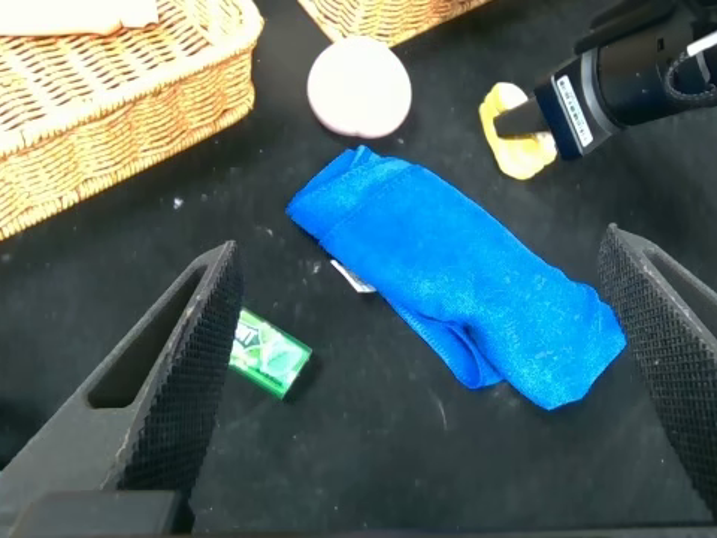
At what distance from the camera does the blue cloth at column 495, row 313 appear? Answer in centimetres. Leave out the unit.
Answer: 25.8
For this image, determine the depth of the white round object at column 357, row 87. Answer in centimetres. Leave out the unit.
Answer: 32.2
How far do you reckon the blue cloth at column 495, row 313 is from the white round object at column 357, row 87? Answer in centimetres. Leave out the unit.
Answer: 17.6
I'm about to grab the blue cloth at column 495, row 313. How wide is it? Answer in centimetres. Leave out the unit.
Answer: 8.2
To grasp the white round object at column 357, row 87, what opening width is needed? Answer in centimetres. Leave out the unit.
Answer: 7.1
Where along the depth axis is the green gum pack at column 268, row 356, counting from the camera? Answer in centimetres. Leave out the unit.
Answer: 25.4
